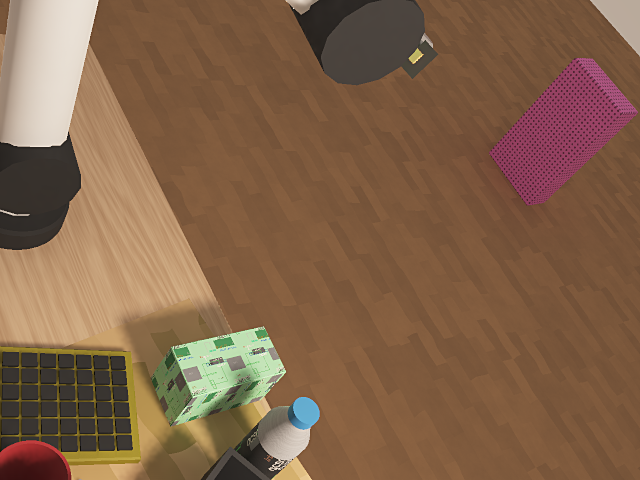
### How far does the camera sit from the box located at column 216, row 374, in metres? Just the number.
0.848

### In this photo, does the bottle located at column 279, row 436 lie less than 0.3 metres from the point the shot was taken from? Write 1 for yes and 0 for no.
0

### Work out how far the point at column 18, row 226 is from the camera's viewpoint. Report lengths in metres. Just the number.
0.890

### Need the farther of the point at column 229, row 459 and the point at column 198, row 230 from the camera.
point at column 198, row 230

### From the camera's point of view, is the point at column 127, row 449 more than 1 metre away? Write 1 for yes and 0 for no.
0

### I want to know how far the point at column 627, row 142 is from the camera. Report lengths in metres. Just the number.
4.006

### So how far is the bottle located at column 279, row 436 from the box located at column 216, row 374, in metres? Just the number.
0.109

### How much distance separates the camera from the point at column 238, row 409, in metres? Just the number.
0.922

